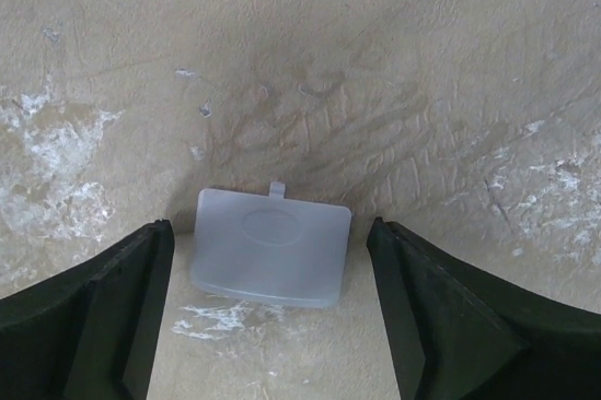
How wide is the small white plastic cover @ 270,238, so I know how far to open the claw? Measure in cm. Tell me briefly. Somewhere near 4.8 centimetres.
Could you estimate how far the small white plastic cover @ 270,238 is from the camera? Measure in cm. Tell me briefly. Close to 14.9 centimetres.
